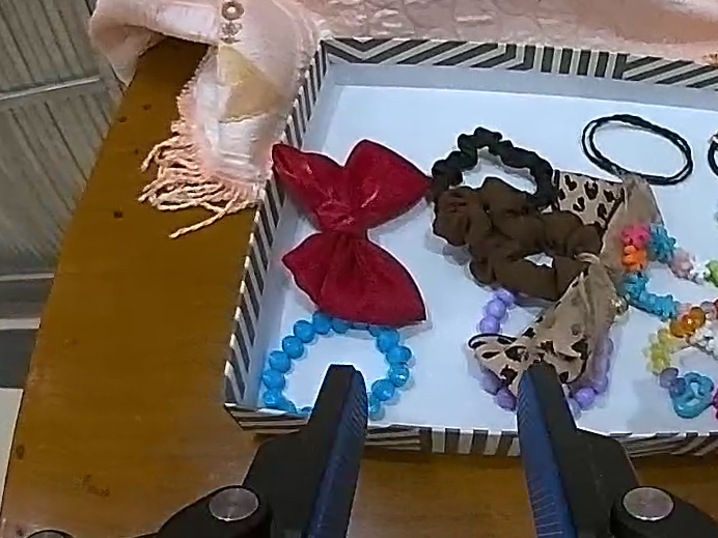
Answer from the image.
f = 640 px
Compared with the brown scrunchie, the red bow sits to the left in the photo.
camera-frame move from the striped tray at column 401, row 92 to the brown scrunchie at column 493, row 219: 50 millimetres to the right, 78 millimetres down and 85 millimetres back
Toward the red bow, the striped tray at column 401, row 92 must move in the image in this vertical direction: down.
